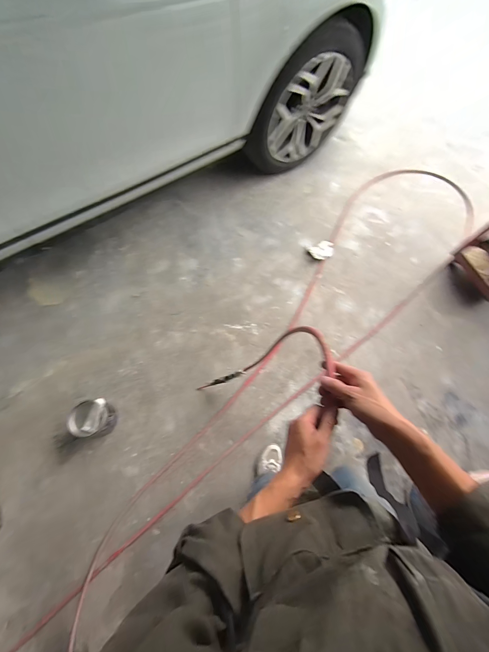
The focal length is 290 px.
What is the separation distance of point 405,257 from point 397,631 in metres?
1.84

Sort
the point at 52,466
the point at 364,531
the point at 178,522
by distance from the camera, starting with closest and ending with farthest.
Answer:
the point at 364,531
the point at 178,522
the point at 52,466

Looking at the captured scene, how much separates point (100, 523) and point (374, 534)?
133.0 centimetres

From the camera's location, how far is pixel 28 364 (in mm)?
1538

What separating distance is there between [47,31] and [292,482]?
1302mm

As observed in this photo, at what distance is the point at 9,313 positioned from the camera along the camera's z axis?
5.009 feet

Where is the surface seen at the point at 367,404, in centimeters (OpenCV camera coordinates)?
(17.0, 10.8, 39.8)

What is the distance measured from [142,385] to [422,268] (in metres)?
1.68

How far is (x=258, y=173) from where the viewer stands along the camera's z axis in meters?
1.82

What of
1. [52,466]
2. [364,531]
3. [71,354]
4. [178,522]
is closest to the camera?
[364,531]

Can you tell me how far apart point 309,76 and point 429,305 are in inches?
51.63

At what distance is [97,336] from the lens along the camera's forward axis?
153.4cm

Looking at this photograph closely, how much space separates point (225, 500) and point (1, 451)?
107.3cm

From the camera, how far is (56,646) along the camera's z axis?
3.744 ft

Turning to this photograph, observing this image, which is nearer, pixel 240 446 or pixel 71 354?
pixel 240 446

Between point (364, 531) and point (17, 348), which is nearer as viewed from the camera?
point (364, 531)

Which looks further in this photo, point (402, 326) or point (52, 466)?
point (402, 326)

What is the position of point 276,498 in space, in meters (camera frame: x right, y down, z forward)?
(0.043, 0.229, 0.382)

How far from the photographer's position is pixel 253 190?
177.7 cm

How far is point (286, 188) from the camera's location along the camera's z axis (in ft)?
5.85

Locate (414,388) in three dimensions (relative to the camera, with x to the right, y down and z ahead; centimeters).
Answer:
(85.9, 31.7, 146.2)

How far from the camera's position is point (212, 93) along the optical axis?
1.11 metres

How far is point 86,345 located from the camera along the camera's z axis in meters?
1.53
